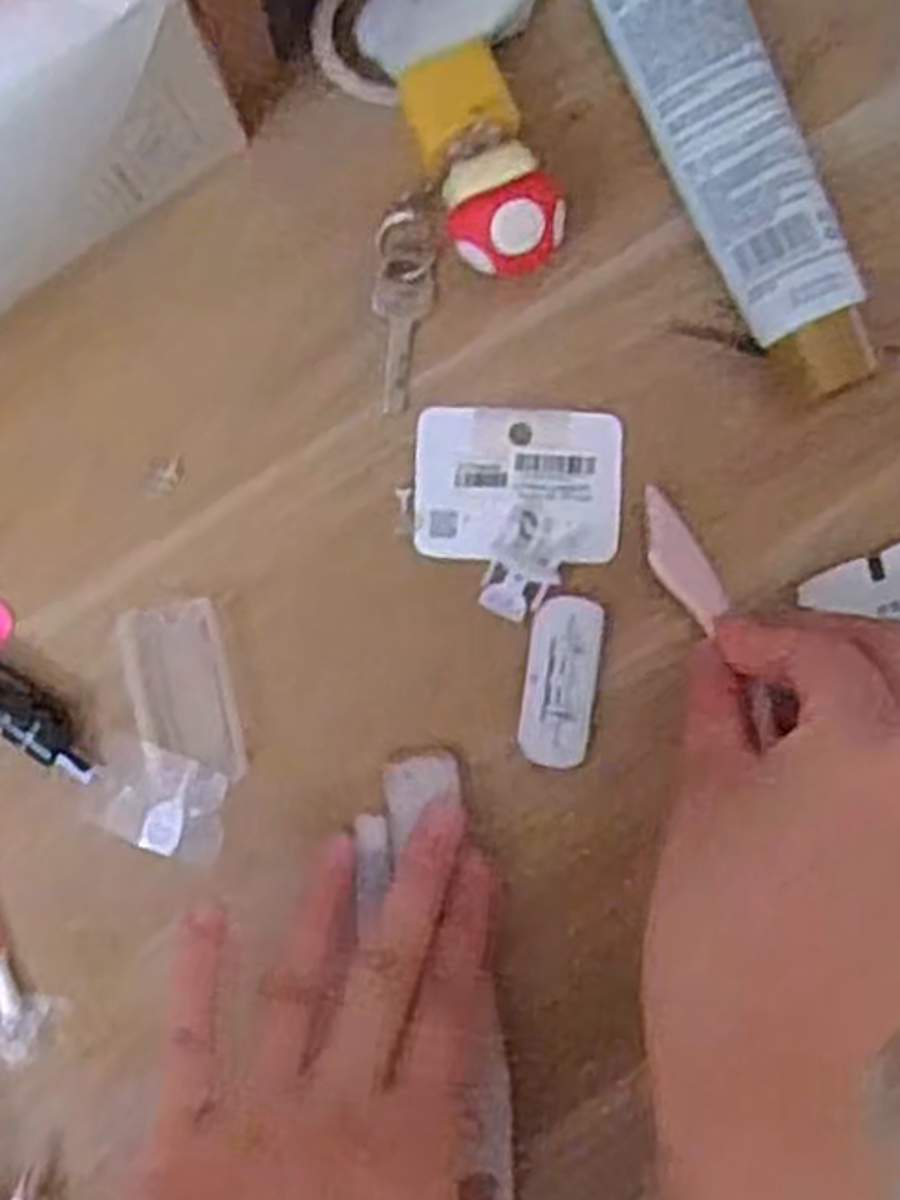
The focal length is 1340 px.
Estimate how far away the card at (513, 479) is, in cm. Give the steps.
Endpoints: (412, 485), (623, 485)
Real size ≈ 5.7 cm
Size in pixels = 623 − 412 = 211 px
Distance from the camera = focal length × real size / size in pixels = 1340 × 5.7 / 211 = 36.2 cm
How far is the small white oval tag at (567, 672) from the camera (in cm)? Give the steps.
Endpoints: (572, 595), (549, 769)
Real size ≈ 4.7 cm
Size in pixels = √((572 − 549)² + (769 − 595)²) = 176 px
Distance from the camera = focal length × real size / size in pixels = 1340 × 4.7 / 176 = 35.8 cm
